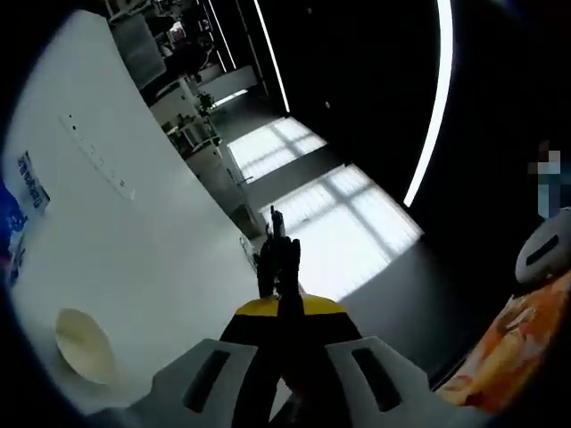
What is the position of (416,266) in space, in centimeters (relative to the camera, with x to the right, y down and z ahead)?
(162.9, 70.4, 198.8)

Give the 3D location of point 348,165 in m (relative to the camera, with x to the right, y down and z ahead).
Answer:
(1.013, -0.823, 3.153)

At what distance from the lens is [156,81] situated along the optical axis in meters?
1.541

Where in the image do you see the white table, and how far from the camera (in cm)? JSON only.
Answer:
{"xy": [134, 241], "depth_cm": 28.8}

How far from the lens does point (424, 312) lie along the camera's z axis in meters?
1.630

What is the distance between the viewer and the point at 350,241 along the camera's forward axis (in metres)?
2.407

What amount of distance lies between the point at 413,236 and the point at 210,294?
8.539ft

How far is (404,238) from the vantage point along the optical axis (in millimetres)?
2234

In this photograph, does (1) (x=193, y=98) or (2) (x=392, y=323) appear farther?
(1) (x=193, y=98)

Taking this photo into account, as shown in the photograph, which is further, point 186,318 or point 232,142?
point 232,142

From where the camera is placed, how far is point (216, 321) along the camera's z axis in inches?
16.96

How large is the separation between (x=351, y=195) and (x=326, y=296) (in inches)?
60.64

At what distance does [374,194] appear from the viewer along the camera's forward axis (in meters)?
2.726

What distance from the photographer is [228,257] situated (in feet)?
2.879

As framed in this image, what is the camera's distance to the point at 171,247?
0.433 metres

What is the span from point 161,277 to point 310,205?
2.595 metres

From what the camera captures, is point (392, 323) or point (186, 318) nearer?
point (186, 318)

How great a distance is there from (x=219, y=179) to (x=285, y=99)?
11.371 feet

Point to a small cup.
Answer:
(81,346)
